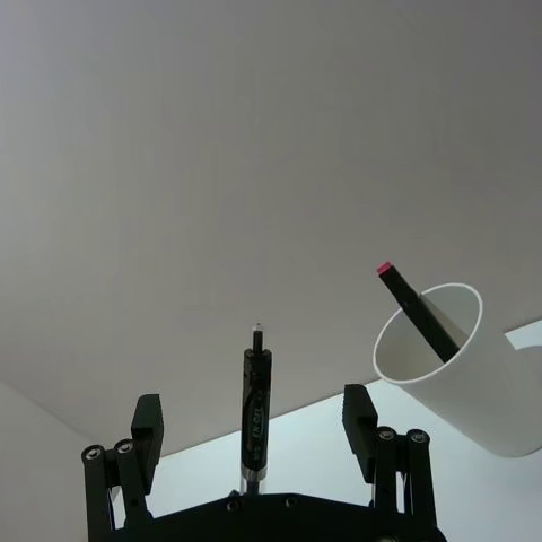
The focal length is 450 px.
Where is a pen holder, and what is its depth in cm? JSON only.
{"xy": [484, 392], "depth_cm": 28.2}
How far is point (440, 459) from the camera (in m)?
0.367
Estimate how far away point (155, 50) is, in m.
0.344
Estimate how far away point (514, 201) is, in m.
0.326
